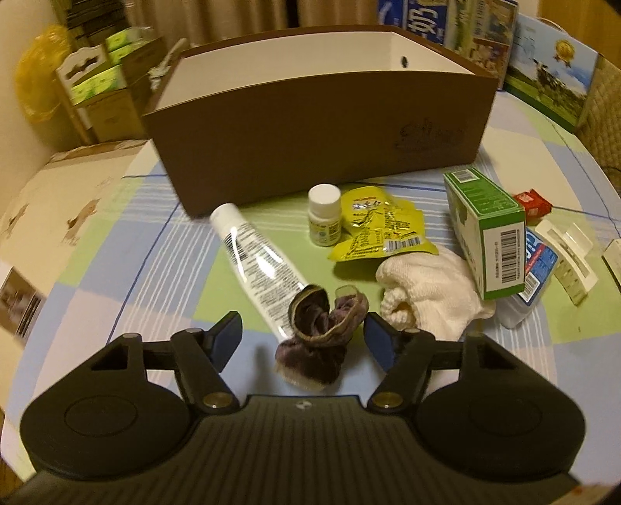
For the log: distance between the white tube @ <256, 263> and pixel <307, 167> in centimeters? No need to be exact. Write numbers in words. eleven centimetres
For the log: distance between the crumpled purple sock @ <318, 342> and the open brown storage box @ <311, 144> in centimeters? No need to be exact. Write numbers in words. seventeen centimetres
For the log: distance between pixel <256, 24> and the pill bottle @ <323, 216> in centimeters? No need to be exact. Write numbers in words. one hundred fifty centimetres
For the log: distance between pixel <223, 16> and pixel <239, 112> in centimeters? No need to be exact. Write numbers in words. one hundred fifty-six centimetres
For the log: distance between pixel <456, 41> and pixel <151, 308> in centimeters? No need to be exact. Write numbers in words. sixty-one centimetres
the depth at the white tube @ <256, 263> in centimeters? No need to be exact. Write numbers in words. twenty-two centimetres
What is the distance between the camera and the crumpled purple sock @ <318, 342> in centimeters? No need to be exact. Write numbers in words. fourteen centimetres
